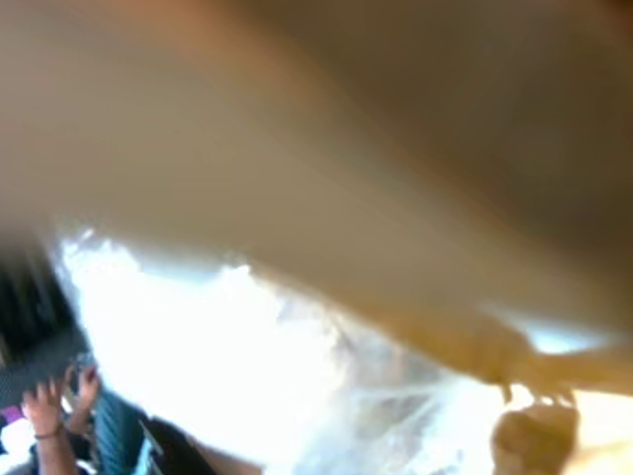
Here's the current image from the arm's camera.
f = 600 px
Prompt: How far does the spot at (536, 54) lie from the point of view of this shot? Report lengths in inches. Number only.
Response: 3.2

Prompt: What's the range from the camera to the spot at (459, 122)? Report lengths in inches. Number only.
Response: 3.8

Prompt: Could you estimate how far the spot at (348, 135) is from the camera? Report lengths in inches. Number only.
Response: 4.5

Prompt: Is it the case that the spot at (229, 41) is closer to the camera than the spot at (624, 81)?
Response: No.

Prompt: How far is the spot at (589, 306) from me, looking through this camera? Report lengths in inches. Number only.
Response: 3.5

Prompt: What's the distance from my viewpoint to the spot at (567, 83)? Report lengths in inches. Number only.
Response: 3.1

